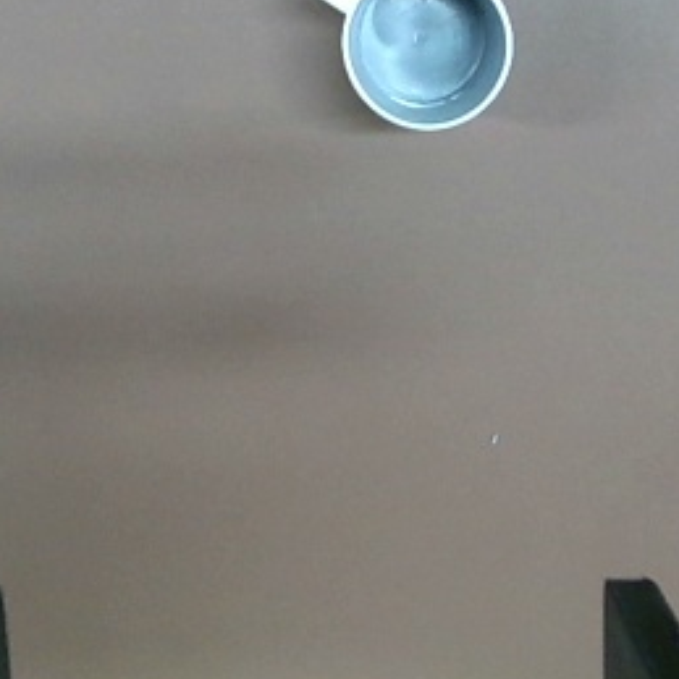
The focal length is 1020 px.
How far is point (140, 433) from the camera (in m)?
0.650
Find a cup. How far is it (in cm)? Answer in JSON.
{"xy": [426, 40], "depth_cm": 58.6}
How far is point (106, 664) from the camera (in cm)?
68.8
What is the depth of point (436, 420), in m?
0.642
